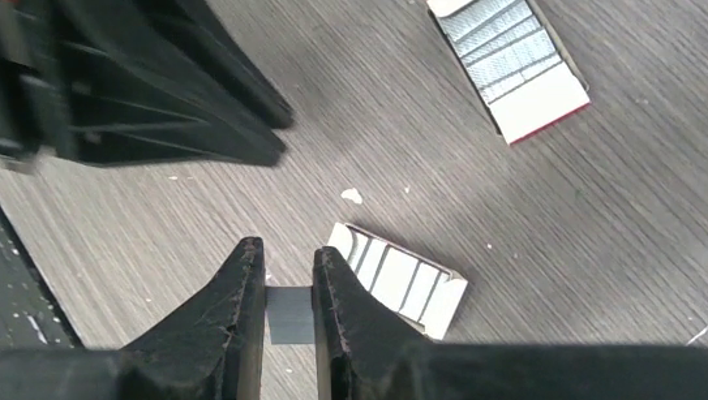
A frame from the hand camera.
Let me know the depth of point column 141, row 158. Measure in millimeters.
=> ~209 millimeters
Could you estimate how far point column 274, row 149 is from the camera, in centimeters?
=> ~21.5 centimeters
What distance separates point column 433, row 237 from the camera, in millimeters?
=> ~267 millimeters
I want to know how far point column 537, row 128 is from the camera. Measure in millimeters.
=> ~239 millimeters
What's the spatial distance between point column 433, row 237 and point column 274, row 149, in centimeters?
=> ~9.2 centimeters
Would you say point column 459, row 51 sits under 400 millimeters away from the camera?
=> Yes
